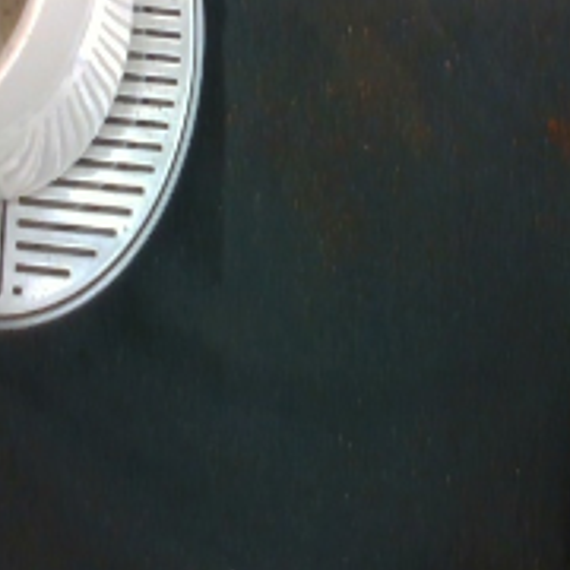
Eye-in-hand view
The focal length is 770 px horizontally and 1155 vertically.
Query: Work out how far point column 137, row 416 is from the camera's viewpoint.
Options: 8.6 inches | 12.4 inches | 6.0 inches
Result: 12.4 inches
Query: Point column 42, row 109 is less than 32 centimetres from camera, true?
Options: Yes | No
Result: Yes
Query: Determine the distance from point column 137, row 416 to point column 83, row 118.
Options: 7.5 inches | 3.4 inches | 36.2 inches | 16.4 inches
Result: 3.4 inches
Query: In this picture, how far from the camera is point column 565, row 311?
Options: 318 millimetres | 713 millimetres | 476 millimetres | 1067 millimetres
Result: 318 millimetres
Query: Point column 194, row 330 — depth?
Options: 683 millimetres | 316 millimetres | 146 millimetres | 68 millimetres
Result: 316 millimetres
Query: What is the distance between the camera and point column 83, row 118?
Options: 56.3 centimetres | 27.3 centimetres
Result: 27.3 centimetres
